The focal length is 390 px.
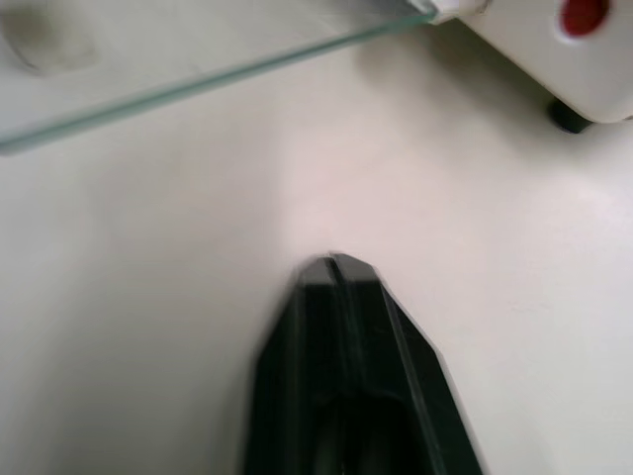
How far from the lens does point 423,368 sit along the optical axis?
6.3 centimetres

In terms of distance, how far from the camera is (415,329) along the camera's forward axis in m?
0.070

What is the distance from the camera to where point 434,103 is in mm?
137

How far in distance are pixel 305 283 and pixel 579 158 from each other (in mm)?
119

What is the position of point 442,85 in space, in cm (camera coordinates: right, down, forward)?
(4.8, -5.5, 14.1)

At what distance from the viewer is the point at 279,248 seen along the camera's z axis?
0.100 metres

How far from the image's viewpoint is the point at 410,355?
64 millimetres

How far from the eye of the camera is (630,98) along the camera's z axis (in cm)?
10.4

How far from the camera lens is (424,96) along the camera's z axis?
0.137m

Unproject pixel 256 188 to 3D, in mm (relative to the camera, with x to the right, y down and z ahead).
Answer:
(-15, -13, 109)

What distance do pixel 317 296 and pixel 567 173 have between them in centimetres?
11.1

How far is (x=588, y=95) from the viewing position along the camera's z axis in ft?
0.356

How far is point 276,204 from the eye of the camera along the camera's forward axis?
0.352 ft

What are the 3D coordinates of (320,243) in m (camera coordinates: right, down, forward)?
(0.003, 0.002, 0.103)
